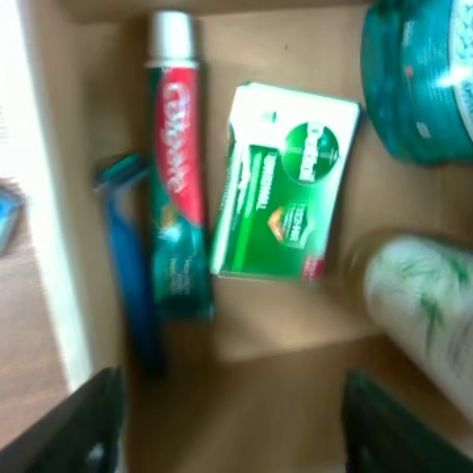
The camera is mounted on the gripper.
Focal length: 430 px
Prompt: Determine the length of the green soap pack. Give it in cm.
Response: 8.6 cm.

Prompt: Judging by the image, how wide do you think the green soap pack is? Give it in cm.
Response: 5.1 cm.

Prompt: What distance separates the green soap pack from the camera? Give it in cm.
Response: 18.8 cm.

